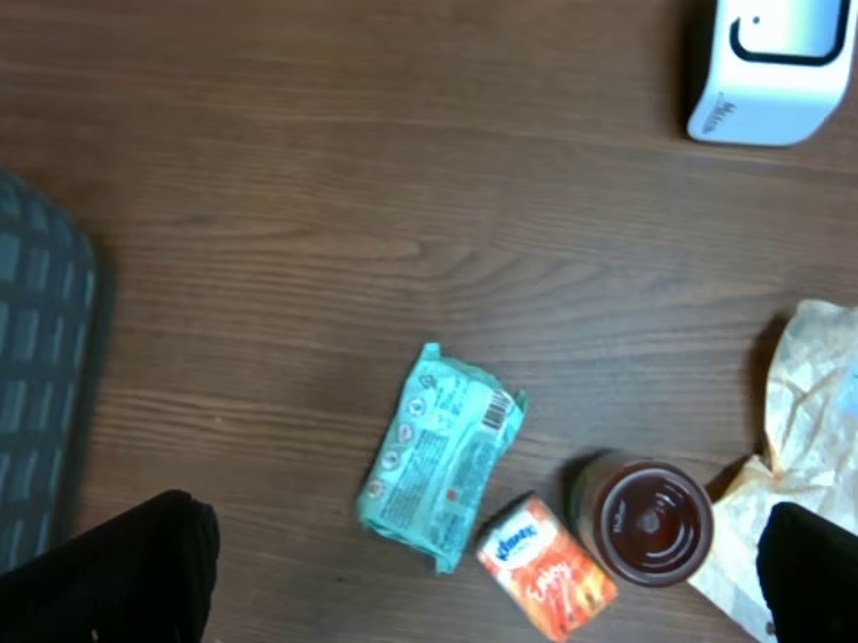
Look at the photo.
Forward distance along the tool axis, fingertips to the teal packet near 458,418, in meters? Return JSON. Answer: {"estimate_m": 0.232}
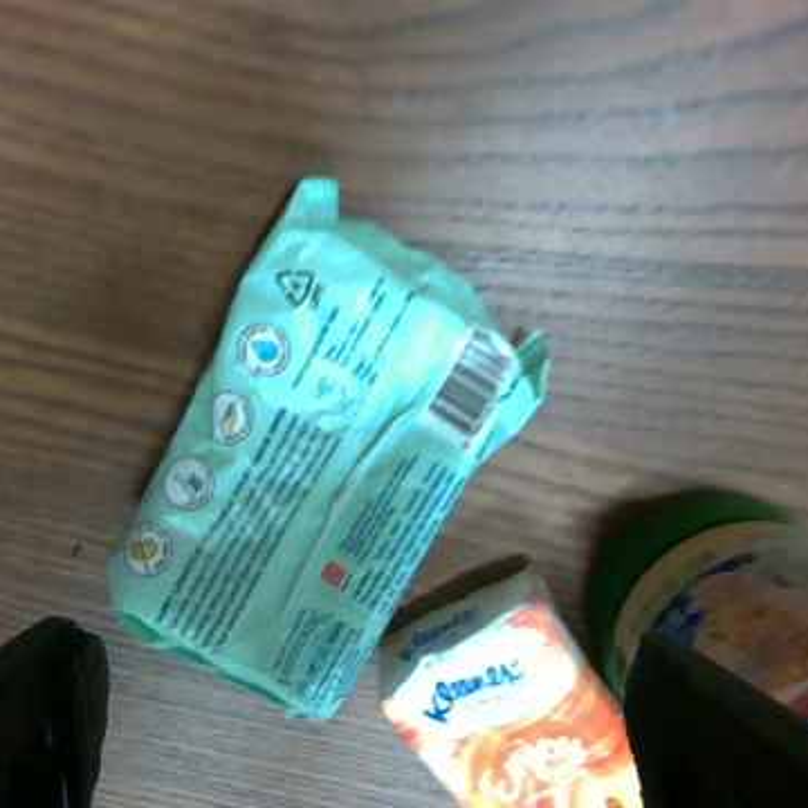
Forward distance along the tool axis, fingertips to the teal packet near 369,389, in meters? Return JSON. Answer: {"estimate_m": 0.090}
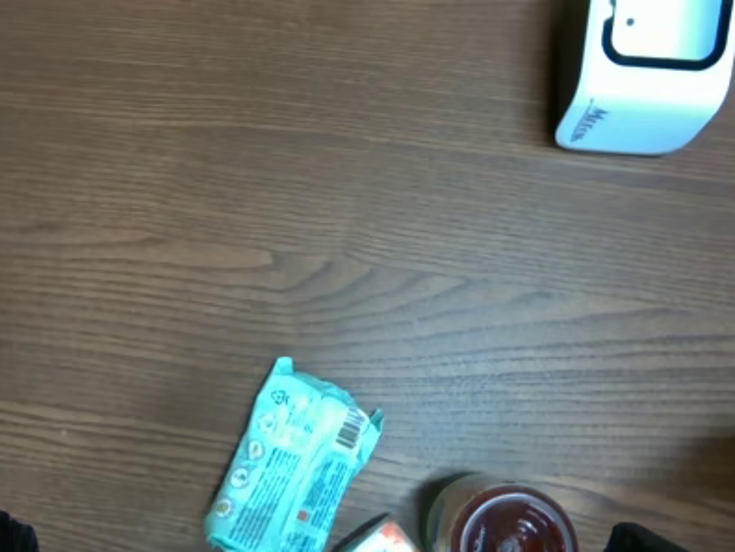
Forward distance along the tool axis, fingertips to the teal packet near 312,435, in meters? Return JSON. Answer: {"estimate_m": 0.231}
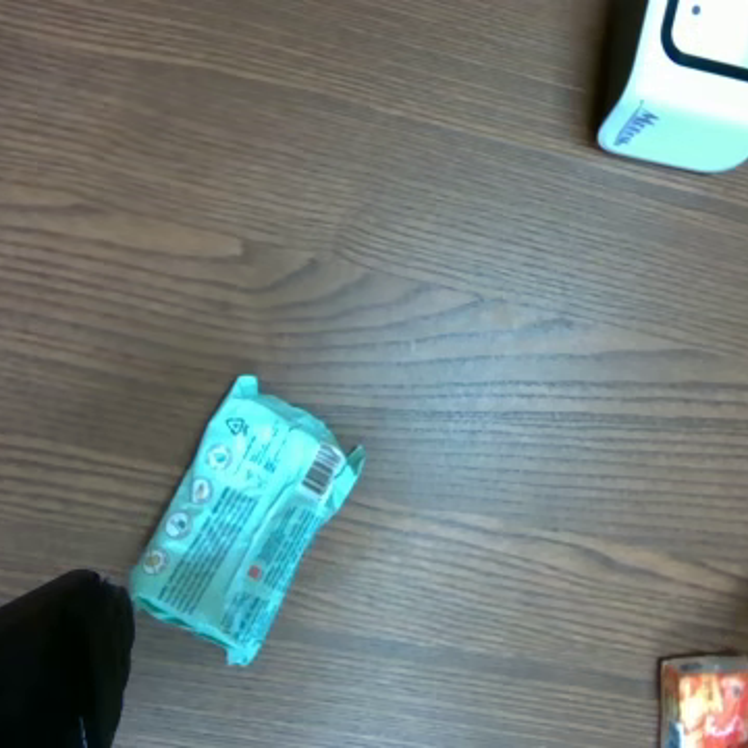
Forward distance along the tool axis, fingertips to the teal packet near 273,474, in meters? Return JSON. Answer: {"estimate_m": 0.207}
